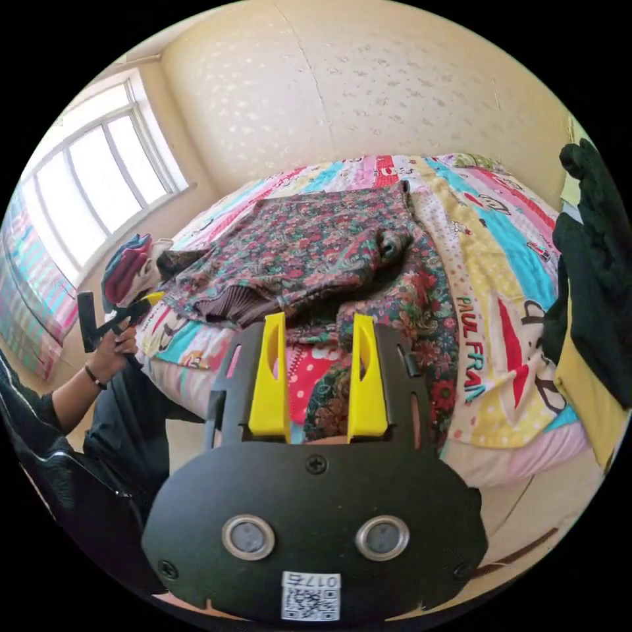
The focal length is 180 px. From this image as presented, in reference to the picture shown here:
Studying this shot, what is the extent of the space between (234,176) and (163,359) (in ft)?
6.587

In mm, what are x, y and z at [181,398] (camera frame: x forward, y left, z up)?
(261, 241, -133)

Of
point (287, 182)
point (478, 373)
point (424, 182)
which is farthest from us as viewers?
point (287, 182)

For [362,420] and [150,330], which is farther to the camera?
[150,330]

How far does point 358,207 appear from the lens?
45.2 cm

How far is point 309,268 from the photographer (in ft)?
1.088

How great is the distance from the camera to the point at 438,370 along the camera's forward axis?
0.151m

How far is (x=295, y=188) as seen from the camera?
2.603 ft

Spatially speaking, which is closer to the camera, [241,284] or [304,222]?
[241,284]

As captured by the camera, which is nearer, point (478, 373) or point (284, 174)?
point (478, 373)

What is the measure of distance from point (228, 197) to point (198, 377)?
63.28 inches

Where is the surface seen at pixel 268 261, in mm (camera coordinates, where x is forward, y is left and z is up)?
(376, 103, 134)

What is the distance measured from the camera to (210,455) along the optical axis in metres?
0.043

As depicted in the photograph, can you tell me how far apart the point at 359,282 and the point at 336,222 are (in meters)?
0.297

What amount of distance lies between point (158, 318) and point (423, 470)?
0.541 m

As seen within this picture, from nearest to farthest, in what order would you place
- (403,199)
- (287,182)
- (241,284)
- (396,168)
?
1. (241,284)
2. (403,199)
3. (396,168)
4. (287,182)

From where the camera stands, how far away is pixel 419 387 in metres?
0.071

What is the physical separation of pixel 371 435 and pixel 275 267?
0.358m

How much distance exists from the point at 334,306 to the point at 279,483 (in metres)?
0.207

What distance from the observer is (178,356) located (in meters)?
0.274

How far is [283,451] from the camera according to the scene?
0.154 ft

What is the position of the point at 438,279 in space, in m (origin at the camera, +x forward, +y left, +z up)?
(0.197, -0.152, 0.055)

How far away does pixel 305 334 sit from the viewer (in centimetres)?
22.6
